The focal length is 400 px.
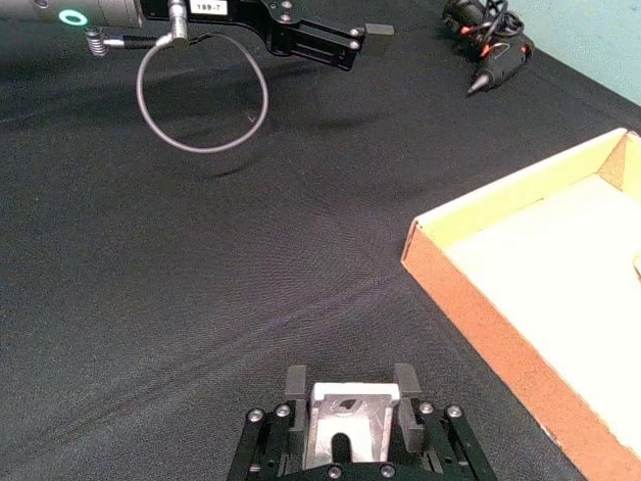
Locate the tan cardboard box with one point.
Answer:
(475, 280)

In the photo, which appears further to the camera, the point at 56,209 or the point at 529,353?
the point at 56,209

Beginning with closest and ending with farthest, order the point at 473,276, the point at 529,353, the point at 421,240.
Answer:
the point at 529,353
the point at 421,240
the point at 473,276

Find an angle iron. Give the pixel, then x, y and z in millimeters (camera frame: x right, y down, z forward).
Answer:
[349,410], at (11, 65, 154)

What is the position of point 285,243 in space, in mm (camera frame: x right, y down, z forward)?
(-23, 2, 258)

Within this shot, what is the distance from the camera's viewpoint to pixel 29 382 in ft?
0.638

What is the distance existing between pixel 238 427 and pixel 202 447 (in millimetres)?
18

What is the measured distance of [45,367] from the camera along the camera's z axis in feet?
0.655

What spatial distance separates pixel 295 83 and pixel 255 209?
0.541 ft

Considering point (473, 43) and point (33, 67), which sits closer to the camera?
point (33, 67)

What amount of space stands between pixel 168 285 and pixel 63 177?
127mm

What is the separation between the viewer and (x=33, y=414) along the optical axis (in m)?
0.186

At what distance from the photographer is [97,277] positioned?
23.4 cm

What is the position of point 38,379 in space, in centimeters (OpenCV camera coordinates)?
(-13.9, 6.8, 19.5)

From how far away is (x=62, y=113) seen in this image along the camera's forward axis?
1.071 ft

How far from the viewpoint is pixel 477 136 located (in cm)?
34.5

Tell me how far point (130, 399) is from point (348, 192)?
0.186m

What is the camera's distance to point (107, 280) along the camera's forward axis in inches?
9.17

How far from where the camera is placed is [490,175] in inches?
12.35
